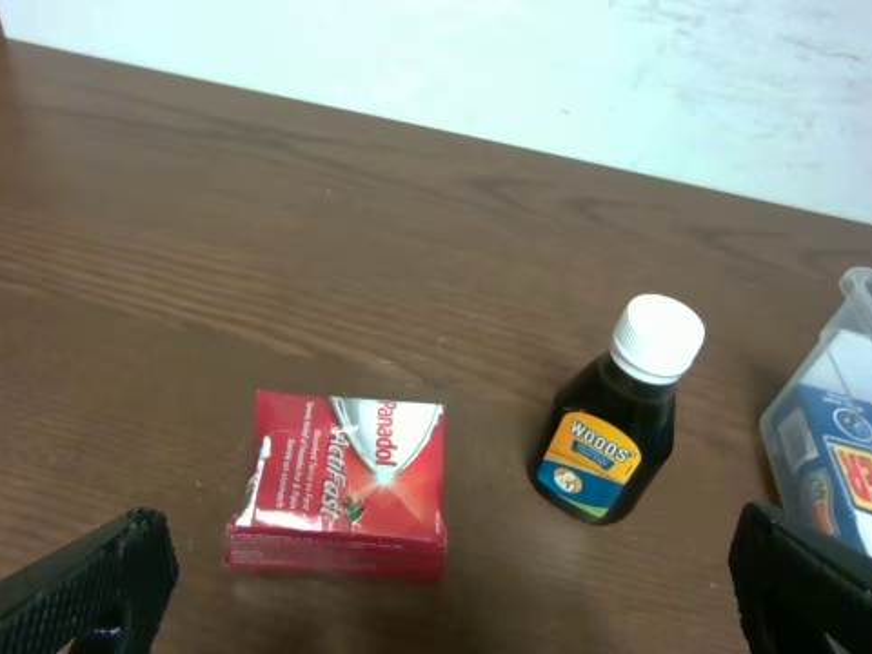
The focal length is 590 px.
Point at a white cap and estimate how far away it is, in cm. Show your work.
Pixel: (658, 336)
Edge pixels: (638, 376), (676, 300)
Size in the image = sqrt((676 - 638)^2 + (376 - 300)^2) = 85 px
Real size ≈ 3.3 cm
Depth = focal length * real size / size in the image = 590 * 3.3 / 85 = 22.9 cm
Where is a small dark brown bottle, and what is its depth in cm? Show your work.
Pixel: (602, 455)
Edge pixels: (577, 375), (672, 442)
Size in the image = sqrt((672 - 577)^2 + (442 - 375)^2) = 116 px
Real size ≈ 4.7 cm
Depth = focal length * real size / size in the image = 590 * 4.7 / 116 = 23.9 cm
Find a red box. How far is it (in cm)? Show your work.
Pixel: (344, 498)
Edge pixels: (249, 480), (441, 488)
Size in the image = sqrt((441 - 249)^2 + (488 - 480)^2) = 192 px
Real size ≈ 7.7 cm
Depth = focal length * real size / size in the image = 590 * 7.7 / 192 = 23.7 cm
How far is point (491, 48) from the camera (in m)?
0.54
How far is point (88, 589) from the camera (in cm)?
7.2
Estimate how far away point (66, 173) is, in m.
0.44
